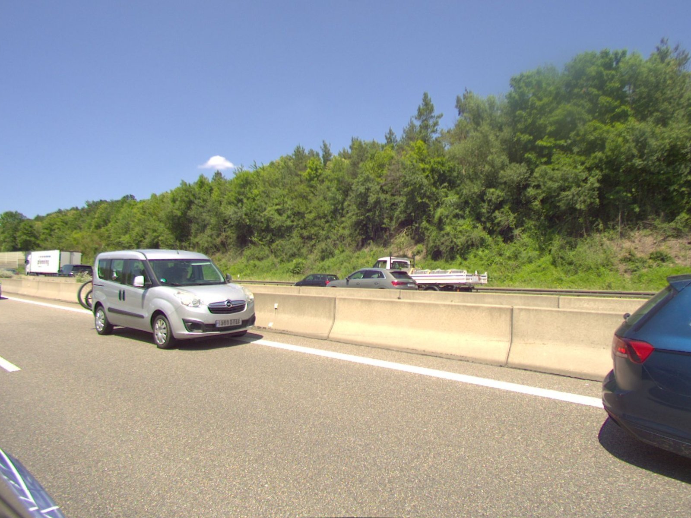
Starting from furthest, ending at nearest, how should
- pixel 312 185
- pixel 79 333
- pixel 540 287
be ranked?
1. pixel 312 185
2. pixel 540 287
3. pixel 79 333

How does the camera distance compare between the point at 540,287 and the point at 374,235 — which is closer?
the point at 540,287

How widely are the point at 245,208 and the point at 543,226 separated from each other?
121 feet

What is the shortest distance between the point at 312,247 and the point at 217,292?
142 ft

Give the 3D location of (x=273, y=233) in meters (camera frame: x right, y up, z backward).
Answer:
(-9.44, 3.25, -56.73)

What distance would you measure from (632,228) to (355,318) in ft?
102

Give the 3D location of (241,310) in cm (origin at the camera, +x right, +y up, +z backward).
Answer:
(-197, -95, -822)

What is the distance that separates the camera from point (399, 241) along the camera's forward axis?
39982 mm

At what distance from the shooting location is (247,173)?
239ft

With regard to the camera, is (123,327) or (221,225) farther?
(221,225)

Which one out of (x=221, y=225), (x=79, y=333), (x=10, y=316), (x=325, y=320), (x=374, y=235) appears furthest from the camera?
(x=221, y=225)

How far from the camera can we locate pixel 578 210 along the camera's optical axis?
31.8 m

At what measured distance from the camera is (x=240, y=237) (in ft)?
205

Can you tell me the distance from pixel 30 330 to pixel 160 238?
6751cm

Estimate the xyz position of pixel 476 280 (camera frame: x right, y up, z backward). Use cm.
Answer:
(557, -89, -1815)

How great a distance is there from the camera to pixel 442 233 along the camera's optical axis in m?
37.0

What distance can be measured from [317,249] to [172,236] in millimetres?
40097

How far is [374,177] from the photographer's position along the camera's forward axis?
150 feet

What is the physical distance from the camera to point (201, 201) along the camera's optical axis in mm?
70220

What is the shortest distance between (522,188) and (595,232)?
8037mm

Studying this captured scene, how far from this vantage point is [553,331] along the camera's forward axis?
5.72 m

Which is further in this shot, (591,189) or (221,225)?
(221,225)

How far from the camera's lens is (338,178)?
164 feet
